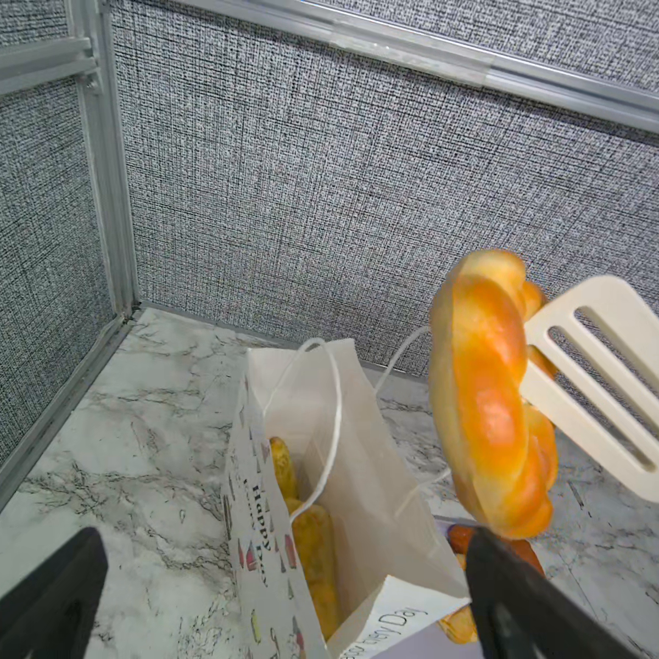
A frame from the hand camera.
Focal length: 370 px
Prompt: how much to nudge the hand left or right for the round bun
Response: right by 2.6 inches

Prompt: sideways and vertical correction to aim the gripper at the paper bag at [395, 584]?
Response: right by 2.7 inches, down by 5.3 inches

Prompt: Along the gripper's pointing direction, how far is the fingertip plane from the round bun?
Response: 1.1 inches

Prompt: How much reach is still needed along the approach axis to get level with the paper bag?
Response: 2.8 inches

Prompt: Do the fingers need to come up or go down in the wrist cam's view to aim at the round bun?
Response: up

